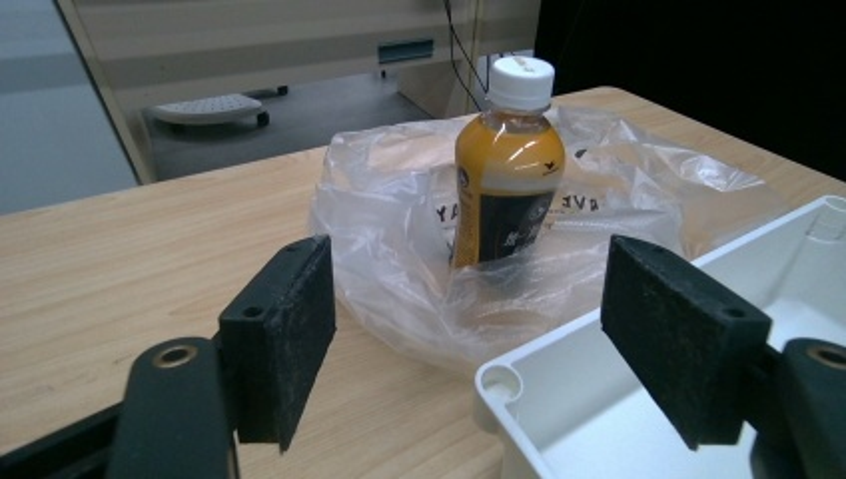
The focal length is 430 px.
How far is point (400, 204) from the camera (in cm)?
25.2
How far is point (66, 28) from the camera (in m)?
1.024
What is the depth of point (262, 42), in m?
1.271
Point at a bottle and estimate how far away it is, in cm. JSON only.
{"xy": [509, 146], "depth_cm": 20.9}
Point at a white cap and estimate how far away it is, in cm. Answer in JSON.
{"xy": [521, 74], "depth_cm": 19.6}
